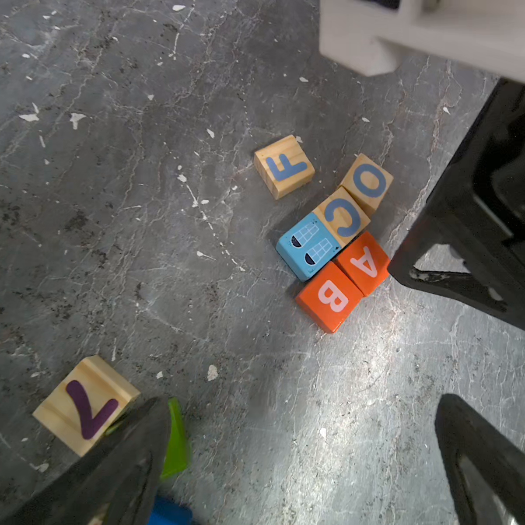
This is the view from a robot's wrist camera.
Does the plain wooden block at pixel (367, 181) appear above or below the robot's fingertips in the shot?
above
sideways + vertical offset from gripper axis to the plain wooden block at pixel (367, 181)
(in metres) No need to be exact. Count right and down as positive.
(0.04, -0.04)
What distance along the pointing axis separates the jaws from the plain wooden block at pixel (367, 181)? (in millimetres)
137
